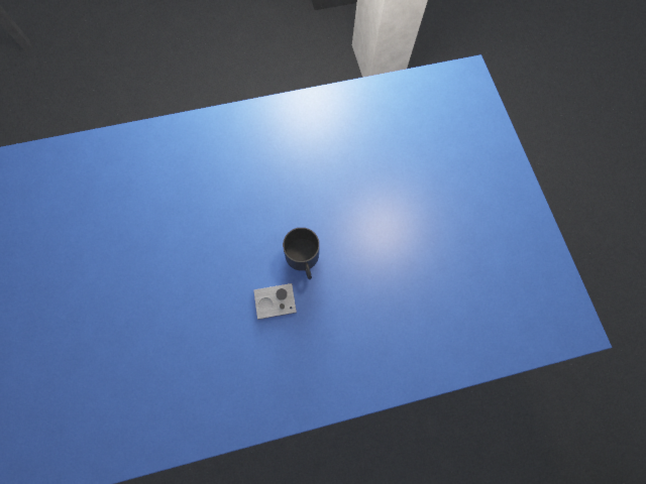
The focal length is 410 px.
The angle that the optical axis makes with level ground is 72 degrees.
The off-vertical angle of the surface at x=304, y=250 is 90 degrees.
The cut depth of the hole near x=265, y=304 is 6mm.
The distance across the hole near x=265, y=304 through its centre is 36mm.
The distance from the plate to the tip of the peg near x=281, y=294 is 6mm.
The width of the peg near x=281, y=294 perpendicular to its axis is 29mm.
